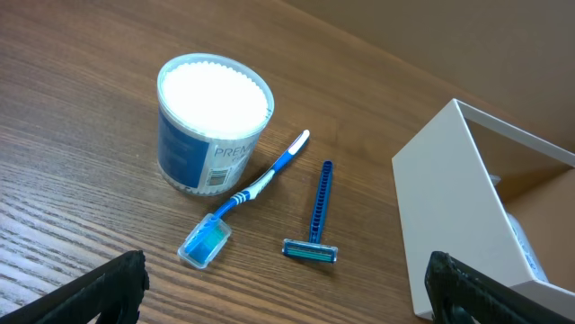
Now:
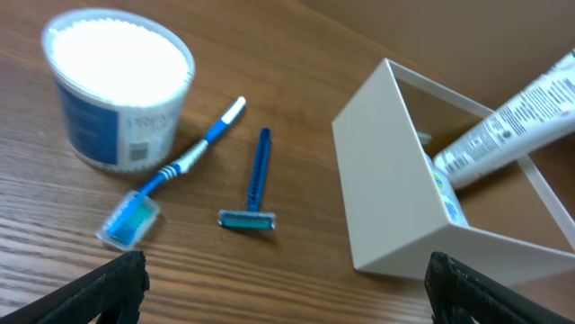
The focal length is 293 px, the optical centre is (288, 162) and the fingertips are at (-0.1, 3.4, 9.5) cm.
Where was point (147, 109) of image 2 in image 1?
[233, 141]
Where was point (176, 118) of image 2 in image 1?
[252, 149]
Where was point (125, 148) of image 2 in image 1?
[207, 174]
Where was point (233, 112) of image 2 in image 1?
[298, 144]
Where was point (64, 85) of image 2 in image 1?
[168, 118]
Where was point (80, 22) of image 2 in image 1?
[183, 65]
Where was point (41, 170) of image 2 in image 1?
[135, 188]
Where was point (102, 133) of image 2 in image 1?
[191, 160]
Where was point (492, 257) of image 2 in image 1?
out of view
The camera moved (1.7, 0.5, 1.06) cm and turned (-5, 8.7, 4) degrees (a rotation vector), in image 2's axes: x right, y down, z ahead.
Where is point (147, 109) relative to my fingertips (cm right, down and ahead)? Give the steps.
Same point in image 1: (233, 141)
Lens distortion: small
Corrected for the turn = (233, 141) rotated by (5, -8.7, -4) degrees = (182, 119)
Disparity in x = 182 - 147 = 35 px
Pixels from centre = 182 - 288 = -106 px
Depth = (focal length · move right - pixels from centre · move ahead) / disparity = (293 · 1.7 - (-106) · 1.06) / 35 = (498.1 - (-112.36)) / 35 = 610.46 / 35 = 17.4 cm
Right of the camera = (x - centre x) · depth / focal length = (147 - 288) · 17.4 / 293 = -8.4 cm
Down from the camera = (y - centre y) · depth / focal length = (109 - 162) · 17.4 / 293 = -3.1 cm
Offset = (right, down, depth) - fingertips = (-8.4, -3.1, 17.4) - (-0.1, 3.4, 9.5) = (-8.3, -6.5, 7.9) cm
If I closed now, would that point be between the fingertips? no
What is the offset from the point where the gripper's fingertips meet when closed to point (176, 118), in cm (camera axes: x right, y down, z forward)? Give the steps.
Same point in image 1: (252, 149)
Lens distortion: small
Corrected for the turn = (252, 149) rotated by (5, -8.7, -4) degrees = (203, 127)
Disparity in x = 203 - 176 = 27 px
Pixels from centre = 203 - 288 = -85 px
Depth = (focal length · move right - pixels from centre · move ahead) / disparity = (293 · 1.7 - (-85) · 1.06) / 27 = (498.1 - (-90.1)) / 27 = 588.2 / 27 = 21.8 cm
Right of the camera = (x - centre x) · depth / focal length = (176 - 288) · 21.8 / 293 = -8.3 cm
Down from the camera = (y - centre y) · depth / focal length = (118 - 162) · 21.8 / 293 = -3.3 cm
Offset = (right, down, depth) - fingertips = (-8.3, -3.3, 21.8) - (-0.1, 3.4, 9.5) = (-8.2, -6.7, 12.3) cm
If I closed now, would that point be between the fingertips? no
